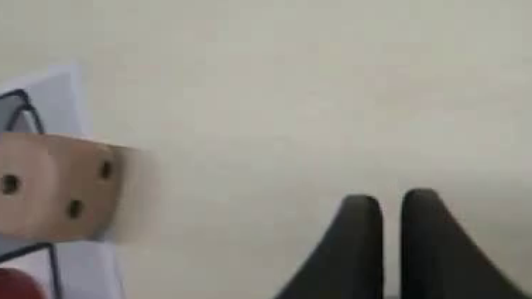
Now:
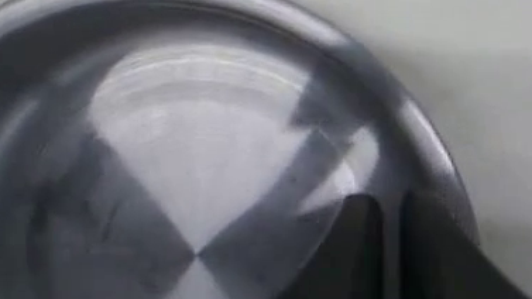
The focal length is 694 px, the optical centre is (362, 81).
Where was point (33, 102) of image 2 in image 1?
out of view
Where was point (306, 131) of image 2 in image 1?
out of view
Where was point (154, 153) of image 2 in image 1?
out of view
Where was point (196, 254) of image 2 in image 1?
out of view
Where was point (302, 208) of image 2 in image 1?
out of view
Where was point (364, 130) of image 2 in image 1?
out of view
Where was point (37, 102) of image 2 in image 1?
out of view
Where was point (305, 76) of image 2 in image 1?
out of view
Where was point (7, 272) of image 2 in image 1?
out of view
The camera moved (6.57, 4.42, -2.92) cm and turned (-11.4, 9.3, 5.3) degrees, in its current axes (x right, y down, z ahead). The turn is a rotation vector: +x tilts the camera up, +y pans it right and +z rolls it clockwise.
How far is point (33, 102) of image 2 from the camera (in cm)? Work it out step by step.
Match in image 1: out of view, so can't triangulate
Depth by eye ≈ 22.8 cm
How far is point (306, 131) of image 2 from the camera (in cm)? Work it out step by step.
Match in image 1: out of view, so can't triangulate
Depth by eye ≈ 23.1 cm
